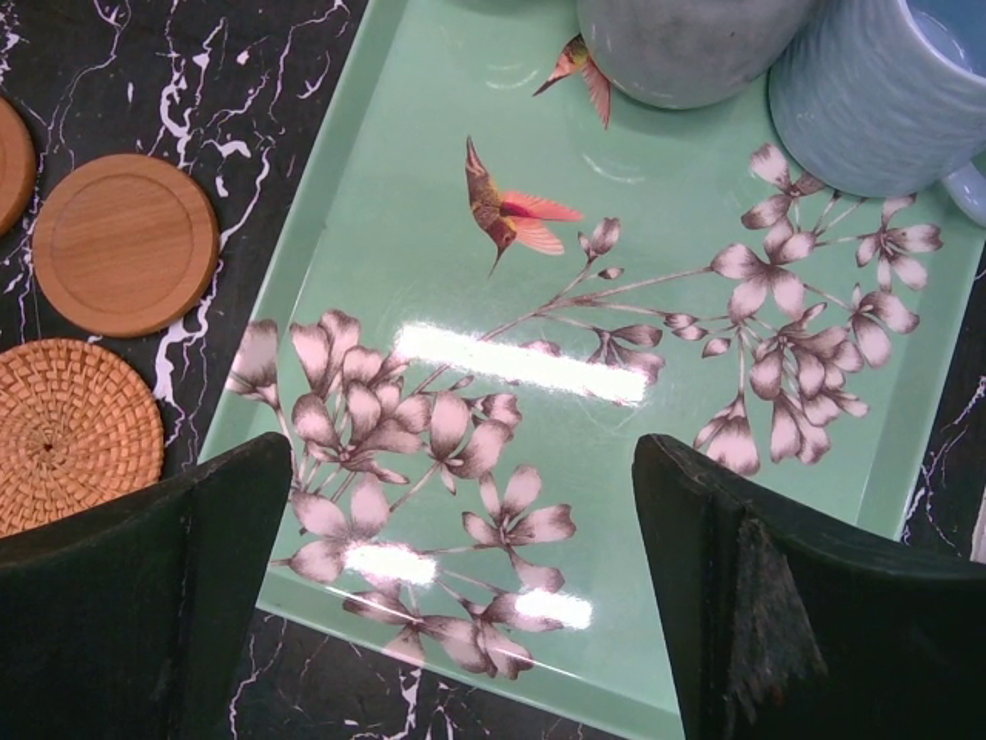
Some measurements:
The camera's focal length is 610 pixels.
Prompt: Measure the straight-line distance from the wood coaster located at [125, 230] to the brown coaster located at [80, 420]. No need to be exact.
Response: 9 cm.

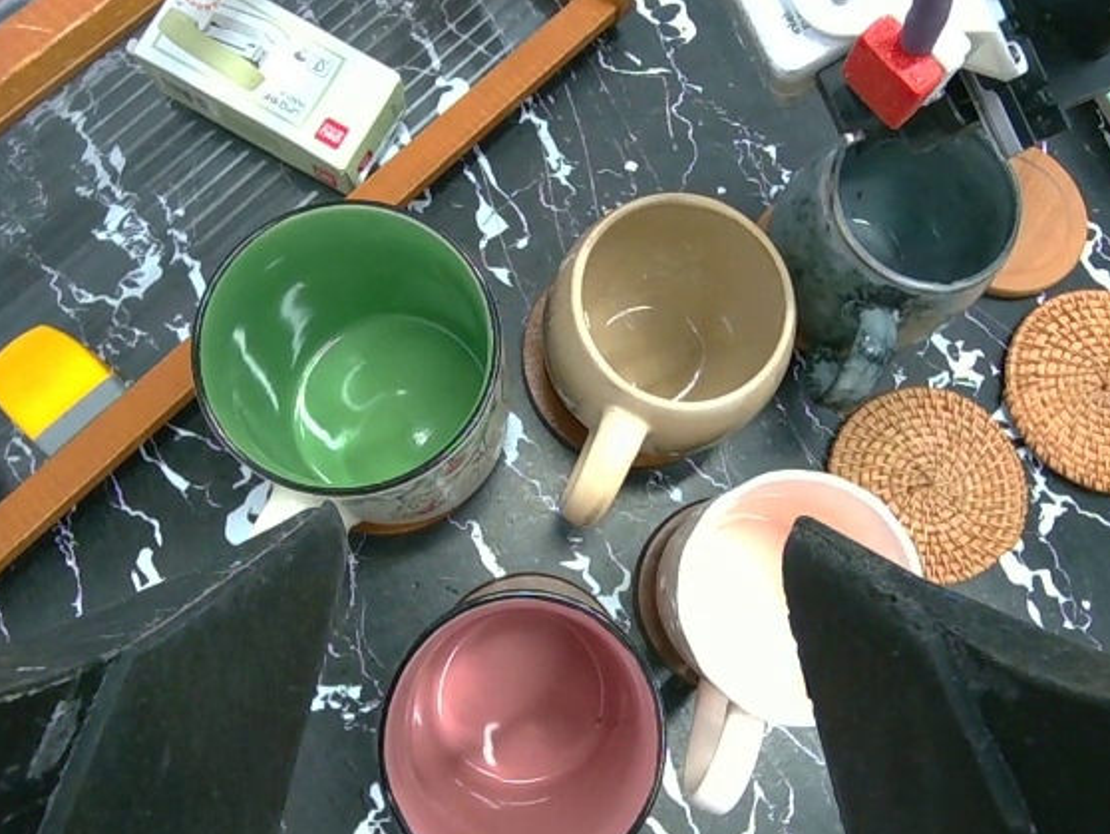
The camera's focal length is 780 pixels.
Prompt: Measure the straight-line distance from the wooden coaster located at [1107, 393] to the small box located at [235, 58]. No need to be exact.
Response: 45 cm.

